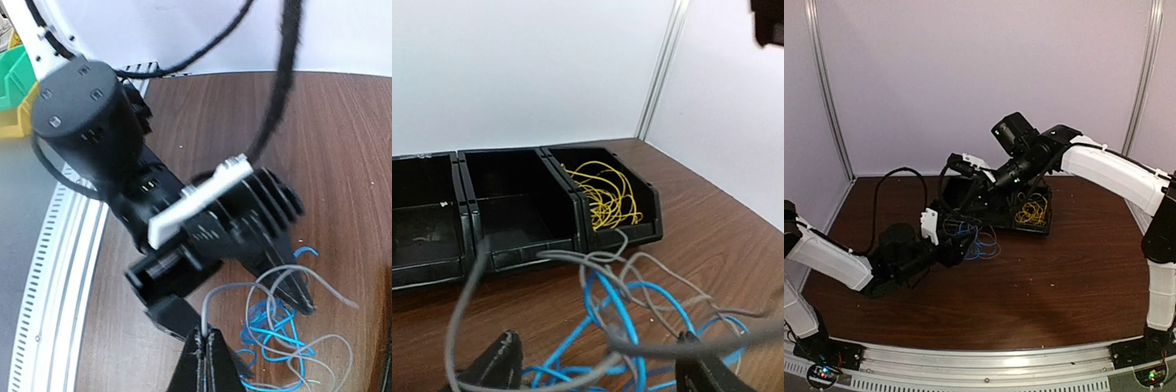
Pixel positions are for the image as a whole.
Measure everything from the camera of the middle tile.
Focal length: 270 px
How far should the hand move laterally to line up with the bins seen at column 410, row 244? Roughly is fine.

Just about 23 centimetres to the left.

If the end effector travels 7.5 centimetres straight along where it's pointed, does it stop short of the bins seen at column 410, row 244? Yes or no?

Yes

